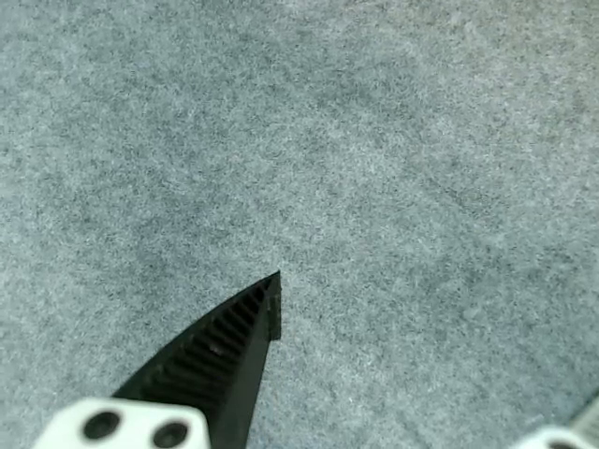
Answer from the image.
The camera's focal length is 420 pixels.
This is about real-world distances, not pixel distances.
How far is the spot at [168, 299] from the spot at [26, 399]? 9 cm
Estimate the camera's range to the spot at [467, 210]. 22 cm
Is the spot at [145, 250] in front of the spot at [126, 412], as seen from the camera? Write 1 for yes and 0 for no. 0
